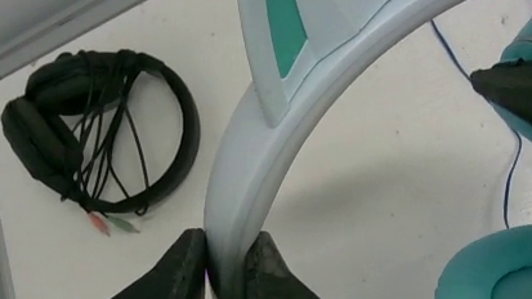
Splitting the image down the middle and listing items per half, on which half's list, right or left, does the headphones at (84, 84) not appear? Answer: Right.
Suppose the image is mirrored so that its left and right trade places. Is the headphones then on the left or right side? Answer: Right.
